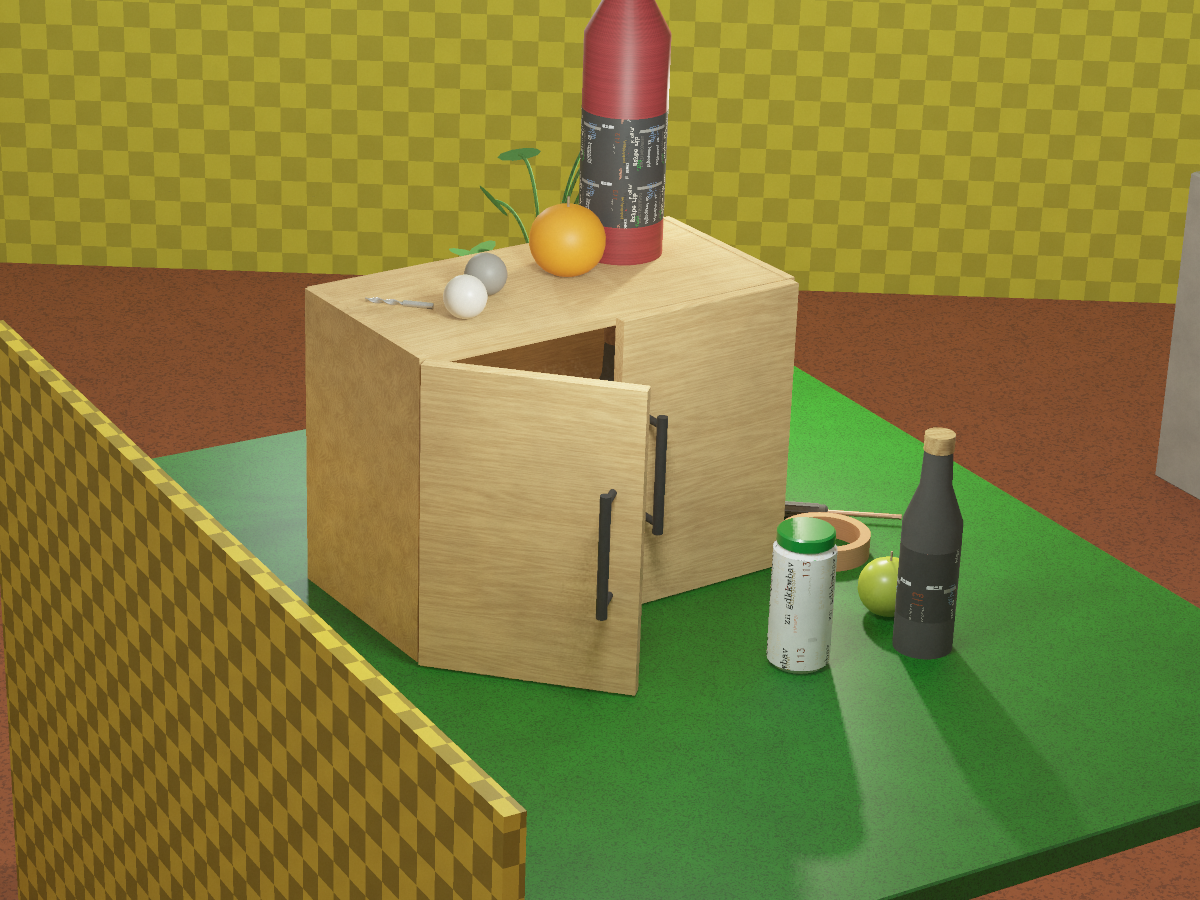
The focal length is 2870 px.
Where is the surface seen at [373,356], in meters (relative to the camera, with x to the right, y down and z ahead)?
(-0.217, -0.090, 2.756)

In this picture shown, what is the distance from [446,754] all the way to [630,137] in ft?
2.767

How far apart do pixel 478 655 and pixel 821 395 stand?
2.750 feet

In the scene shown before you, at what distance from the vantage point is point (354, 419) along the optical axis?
9.236 ft

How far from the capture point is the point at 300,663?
248.0 cm

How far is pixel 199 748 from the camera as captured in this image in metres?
2.740

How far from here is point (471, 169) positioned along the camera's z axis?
5.816m

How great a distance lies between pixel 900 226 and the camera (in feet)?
19.196

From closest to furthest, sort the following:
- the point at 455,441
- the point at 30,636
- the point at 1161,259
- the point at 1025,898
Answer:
the point at 455,441
the point at 30,636
the point at 1025,898
the point at 1161,259

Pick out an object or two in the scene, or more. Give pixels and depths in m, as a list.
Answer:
- bottle (929, 556): 2.805 m

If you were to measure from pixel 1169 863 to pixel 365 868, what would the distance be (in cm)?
176.6

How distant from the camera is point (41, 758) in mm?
3194

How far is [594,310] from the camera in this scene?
2.815 meters

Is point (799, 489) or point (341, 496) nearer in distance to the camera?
point (341, 496)

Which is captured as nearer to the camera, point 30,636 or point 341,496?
point 341,496

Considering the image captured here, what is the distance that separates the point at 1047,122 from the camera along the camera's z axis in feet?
18.893

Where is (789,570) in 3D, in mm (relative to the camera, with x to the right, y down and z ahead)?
(183, 116, 2767)

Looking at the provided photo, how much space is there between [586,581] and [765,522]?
0.338 metres
